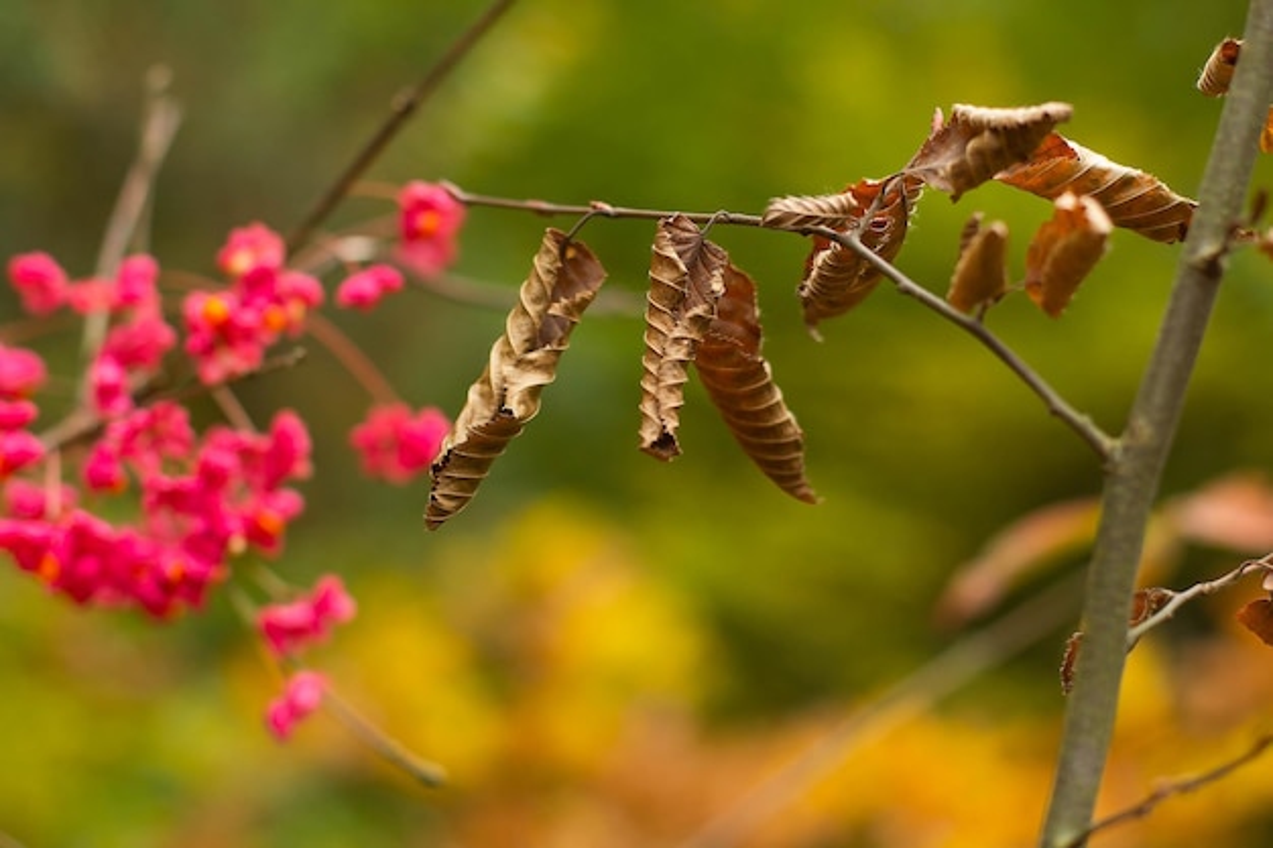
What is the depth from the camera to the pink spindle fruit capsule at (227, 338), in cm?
157.2
